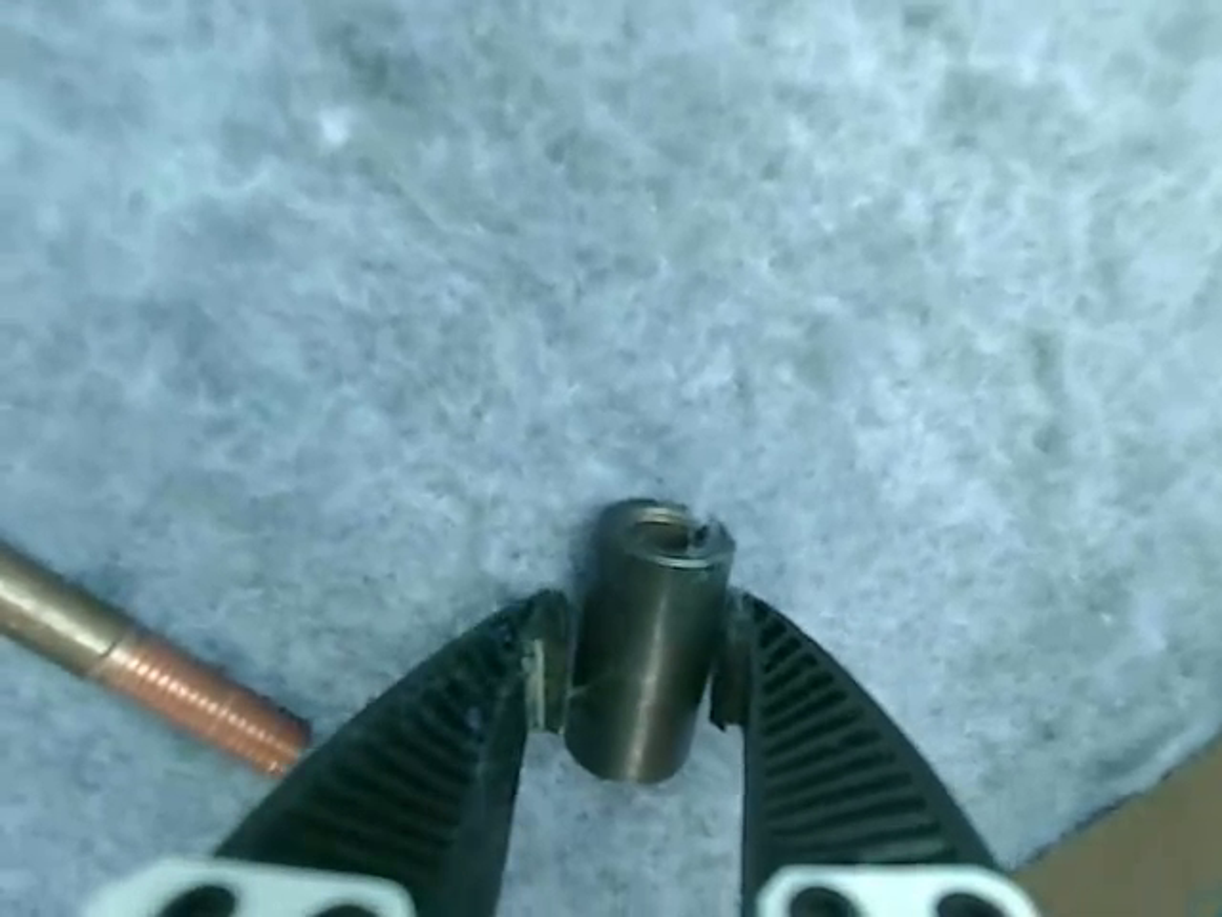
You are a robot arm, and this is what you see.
**Question:** Which border of the image, right or left, is nearer to the copper bolt seen at (x=144, y=673)?
**Answer:** Left.

**Question:** Which way should the wrist camera pan, right or left, to bring the copper bolt seen at (x=144, y=673) to the middle of the image?
**Answer:** Left.

